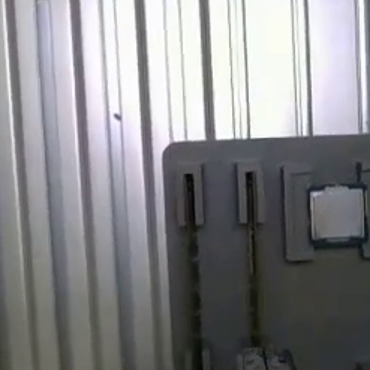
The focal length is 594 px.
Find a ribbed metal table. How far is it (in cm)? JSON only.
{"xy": [8, 211], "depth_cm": 37.1}
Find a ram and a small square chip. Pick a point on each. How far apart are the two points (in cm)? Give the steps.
Ram: pixel (253, 271), depth ~ 36.6 cm
Small square chip: pixel (336, 214), depth ~ 35.6 cm
Offset across the image ~ 6.0 cm
Depth offset = 36.6 - 35.6 = 1.0 cm
Distance = sqrt(offset across the image**2 + depth offset**2) = sqrt(6.0**2 + 1.0**2) = 6.1 cm
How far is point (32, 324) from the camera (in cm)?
37.7
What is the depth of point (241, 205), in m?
0.346
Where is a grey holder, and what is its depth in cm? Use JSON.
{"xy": [324, 316], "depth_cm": 37.1}
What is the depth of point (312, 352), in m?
0.373
